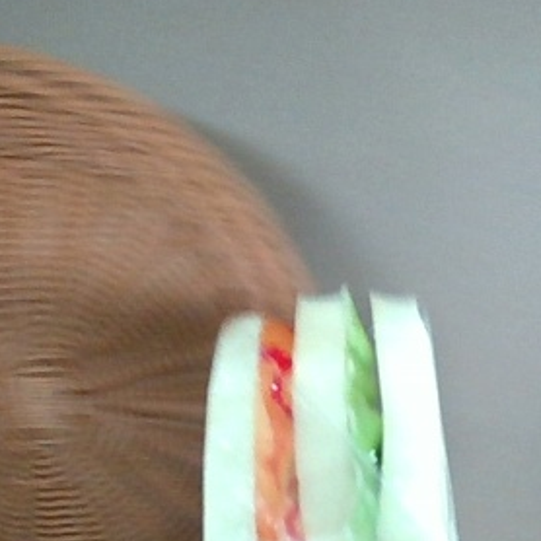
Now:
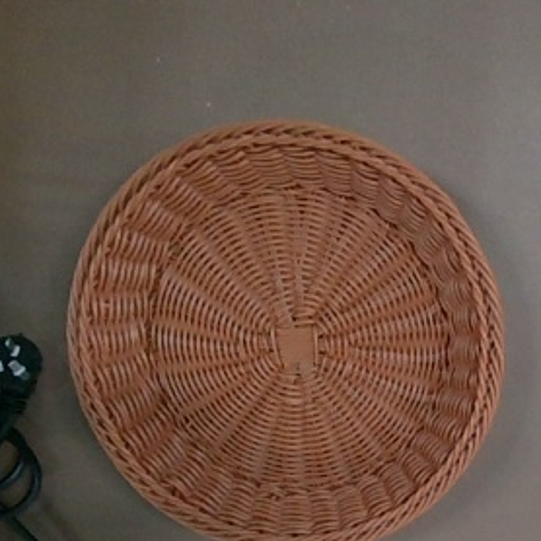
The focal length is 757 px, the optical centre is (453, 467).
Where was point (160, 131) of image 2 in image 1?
out of view
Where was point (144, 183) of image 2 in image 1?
out of view
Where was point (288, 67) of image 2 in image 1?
out of view
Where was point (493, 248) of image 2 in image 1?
[347, 267]
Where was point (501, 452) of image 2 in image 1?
out of view
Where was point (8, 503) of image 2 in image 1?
out of view
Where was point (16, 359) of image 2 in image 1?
out of view
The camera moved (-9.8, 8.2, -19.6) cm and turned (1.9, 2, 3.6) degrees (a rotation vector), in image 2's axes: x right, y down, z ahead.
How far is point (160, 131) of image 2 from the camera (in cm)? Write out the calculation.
Match in image 1: out of view, so can't triangulate
Estimated depth ≈ 52.6 cm
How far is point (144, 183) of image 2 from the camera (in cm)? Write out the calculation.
Match in image 1: out of view, so can't triangulate
Estimated depth ≈ 49.4 cm
